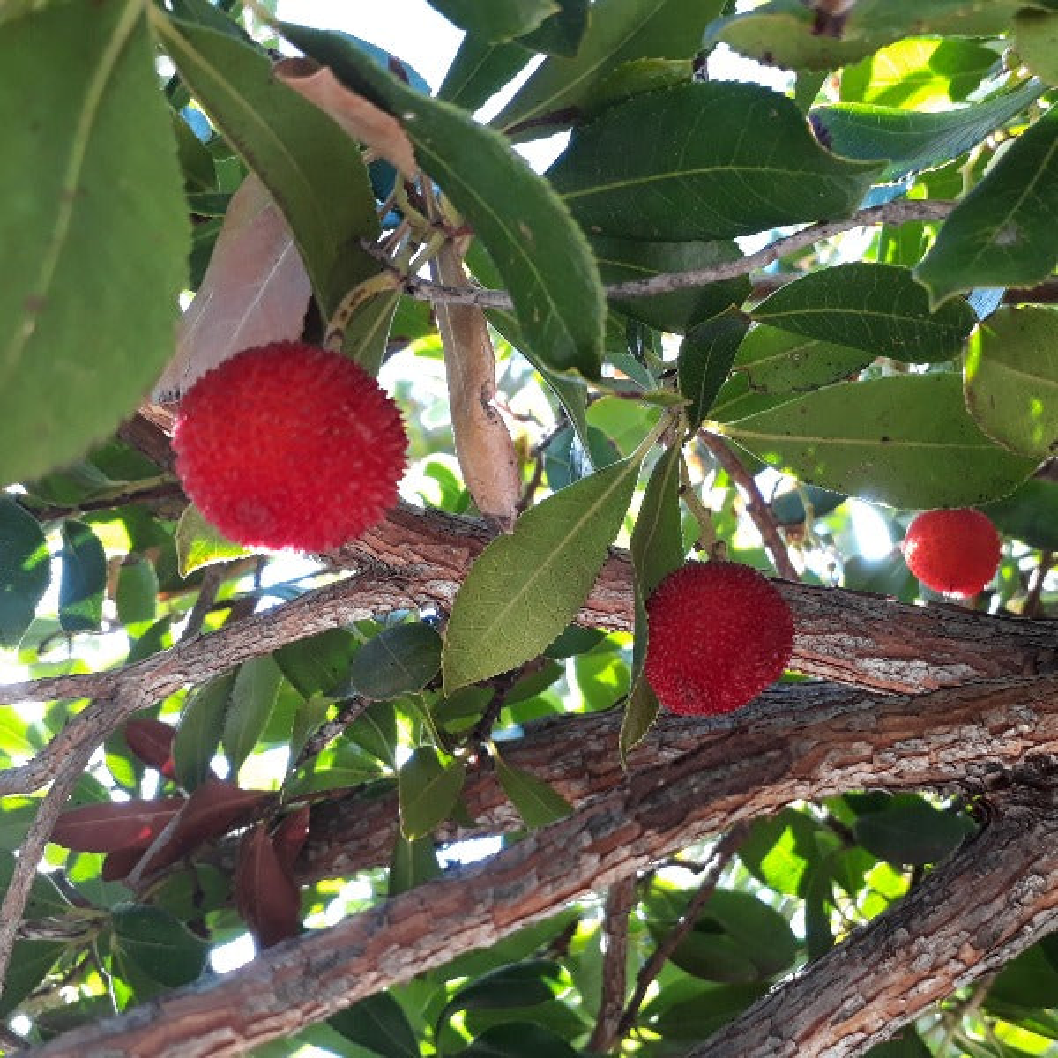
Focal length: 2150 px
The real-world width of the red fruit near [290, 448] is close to 0.026 m.
